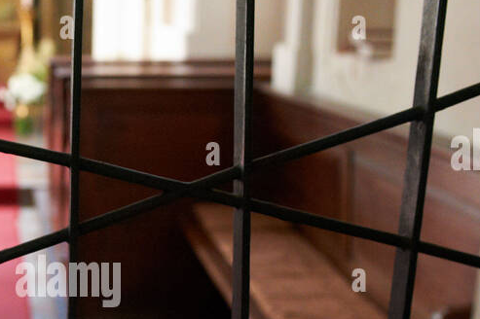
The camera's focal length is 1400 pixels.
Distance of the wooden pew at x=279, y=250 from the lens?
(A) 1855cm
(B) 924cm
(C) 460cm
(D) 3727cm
(C) 460cm
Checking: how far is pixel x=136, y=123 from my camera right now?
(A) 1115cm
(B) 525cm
(B) 525cm
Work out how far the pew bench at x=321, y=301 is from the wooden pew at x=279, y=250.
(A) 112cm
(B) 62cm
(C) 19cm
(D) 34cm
(B) 62cm
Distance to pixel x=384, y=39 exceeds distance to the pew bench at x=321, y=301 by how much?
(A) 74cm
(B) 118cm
(A) 74cm
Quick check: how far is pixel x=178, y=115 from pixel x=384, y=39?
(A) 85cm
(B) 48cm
(A) 85cm
